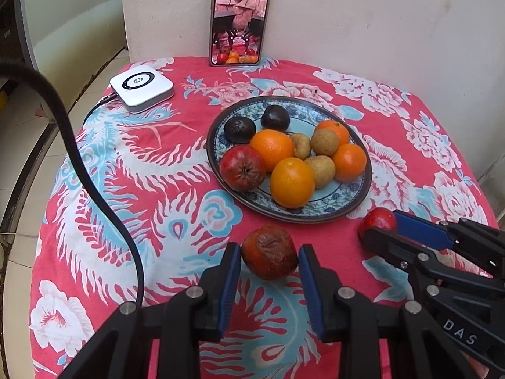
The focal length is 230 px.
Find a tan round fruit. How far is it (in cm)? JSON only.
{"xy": [323, 167], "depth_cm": 16.5}
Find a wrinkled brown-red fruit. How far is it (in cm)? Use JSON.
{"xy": [267, 249], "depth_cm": 11.3}
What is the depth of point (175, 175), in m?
0.170
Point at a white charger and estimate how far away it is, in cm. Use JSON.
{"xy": [141, 87], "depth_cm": 20.9}
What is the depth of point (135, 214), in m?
0.147
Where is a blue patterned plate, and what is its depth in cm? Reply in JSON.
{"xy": [332, 201], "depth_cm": 17.5}
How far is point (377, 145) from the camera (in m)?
0.240
